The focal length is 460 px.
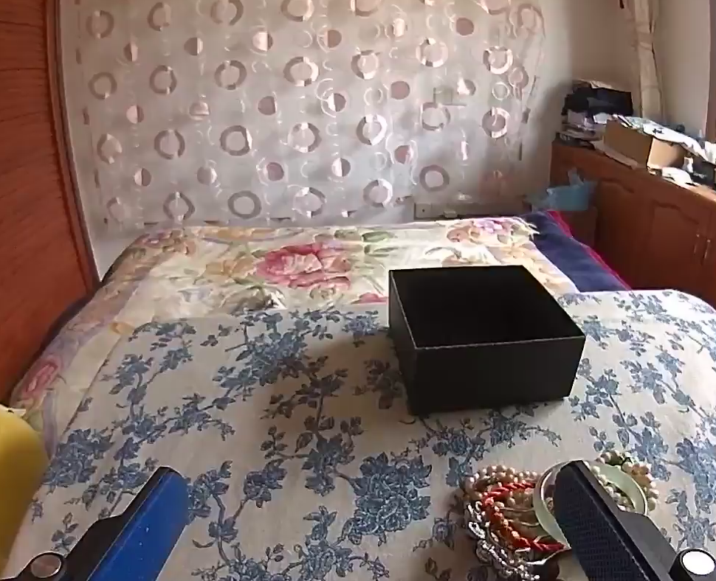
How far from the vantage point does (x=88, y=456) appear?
27.4 centimetres

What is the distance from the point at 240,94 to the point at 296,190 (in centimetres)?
54.8

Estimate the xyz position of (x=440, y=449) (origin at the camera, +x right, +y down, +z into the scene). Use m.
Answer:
(0.054, 0.103, 0.280)

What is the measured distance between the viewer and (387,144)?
83.58 inches

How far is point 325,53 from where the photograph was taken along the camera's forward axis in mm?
1893

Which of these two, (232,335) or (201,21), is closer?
(232,335)

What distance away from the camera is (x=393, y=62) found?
76.53 inches

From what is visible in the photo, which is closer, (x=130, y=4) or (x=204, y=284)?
(x=204, y=284)

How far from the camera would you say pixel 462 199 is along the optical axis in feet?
7.369

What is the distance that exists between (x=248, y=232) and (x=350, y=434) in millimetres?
1264

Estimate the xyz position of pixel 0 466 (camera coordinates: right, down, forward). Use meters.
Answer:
(-0.438, 0.196, 0.392)

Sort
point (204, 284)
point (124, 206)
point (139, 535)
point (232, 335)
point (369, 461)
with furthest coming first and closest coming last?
point (124, 206) → point (204, 284) → point (232, 335) → point (369, 461) → point (139, 535)

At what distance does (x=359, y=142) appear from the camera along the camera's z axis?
2.104m

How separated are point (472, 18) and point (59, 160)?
185.1cm

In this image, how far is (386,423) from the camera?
0.305m

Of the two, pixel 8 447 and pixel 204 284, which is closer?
pixel 8 447

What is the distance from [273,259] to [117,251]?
1.305m

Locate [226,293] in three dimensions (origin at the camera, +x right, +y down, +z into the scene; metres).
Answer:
(-0.337, 0.003, 1.132)

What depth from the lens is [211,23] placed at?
175.0 centimetres

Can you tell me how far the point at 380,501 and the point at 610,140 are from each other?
2049 millimetres

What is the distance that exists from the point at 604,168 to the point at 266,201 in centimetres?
159.1

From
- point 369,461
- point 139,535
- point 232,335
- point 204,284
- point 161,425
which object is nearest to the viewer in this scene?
point 139,535

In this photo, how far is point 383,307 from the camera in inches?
17.89
